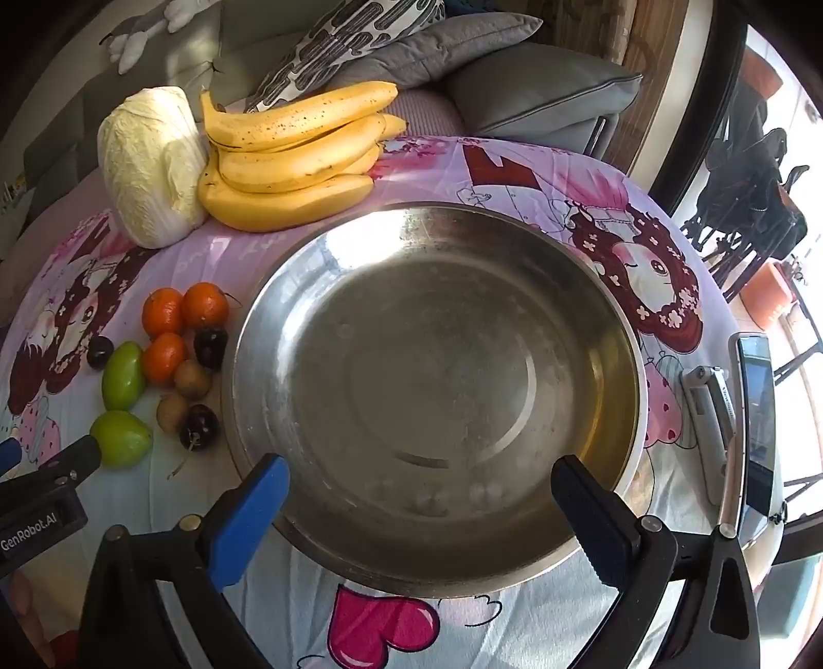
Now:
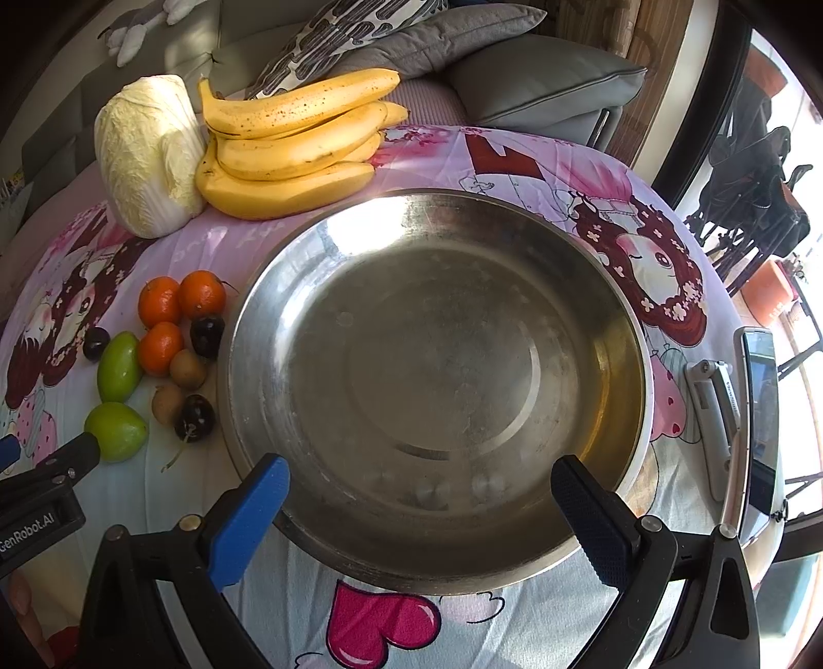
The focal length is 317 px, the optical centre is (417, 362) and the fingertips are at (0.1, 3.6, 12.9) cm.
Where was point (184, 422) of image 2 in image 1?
[189, 431]
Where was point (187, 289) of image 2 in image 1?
[191, 301]
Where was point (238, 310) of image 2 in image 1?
[241, 321]
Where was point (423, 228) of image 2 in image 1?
[421, 240]
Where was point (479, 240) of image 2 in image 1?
[476, 252]
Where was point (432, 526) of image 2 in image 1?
[432, 532]
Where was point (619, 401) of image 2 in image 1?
[613, 409]
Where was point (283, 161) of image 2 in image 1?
[284, 174]
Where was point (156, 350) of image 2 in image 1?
[160, 360]
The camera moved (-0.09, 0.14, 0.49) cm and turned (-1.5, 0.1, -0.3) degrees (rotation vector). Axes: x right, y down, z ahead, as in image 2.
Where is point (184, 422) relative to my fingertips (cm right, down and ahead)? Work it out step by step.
Same point in image 1: (189, 431)
Lens distortion: too large to triangulate
Estimated depth ~ 13.4 cm
Right of the camera ~ -12.5 cm
Down from the camera ~ 3.2 cm
From the fingertips = (right, down, depth) - fingertips = (-12.5, 3.2, 13.4) - (0.1, 3.6, 12.9) = (-12.6, -0.4, 0.5) cm
If I closed now, would that point be between the fingertips? no
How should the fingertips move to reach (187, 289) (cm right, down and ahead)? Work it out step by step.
Same point in image 1: (191, 301)
Lens distortion: too large to triangulate
Estimated depth ~ 16.4 cm
Right of the camera ~ -15.1 cm
Down from the camera ~ -4.8 cm
From the fingertips = (right, down, depth) - fingertips = (-15.1, -4.8, 16.4) - (0.1, 3.6, 12.9) = (-15.2, -8.4, 3.5) cm
If I closed now, would that point be between the fingertips? no
